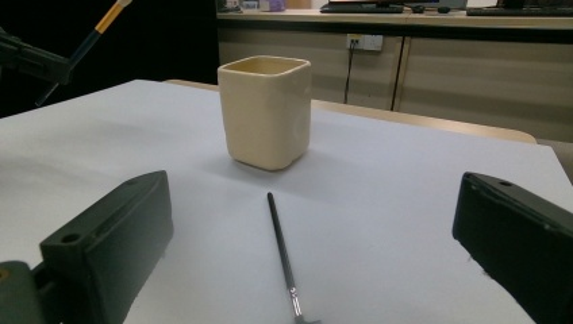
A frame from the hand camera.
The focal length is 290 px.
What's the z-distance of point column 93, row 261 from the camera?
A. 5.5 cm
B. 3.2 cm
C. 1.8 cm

A

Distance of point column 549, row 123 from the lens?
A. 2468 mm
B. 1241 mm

B

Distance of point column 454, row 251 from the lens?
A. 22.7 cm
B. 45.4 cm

A

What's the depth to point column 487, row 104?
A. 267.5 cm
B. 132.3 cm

B

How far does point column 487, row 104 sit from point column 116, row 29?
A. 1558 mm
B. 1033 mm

A

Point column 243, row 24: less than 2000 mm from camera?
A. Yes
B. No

A

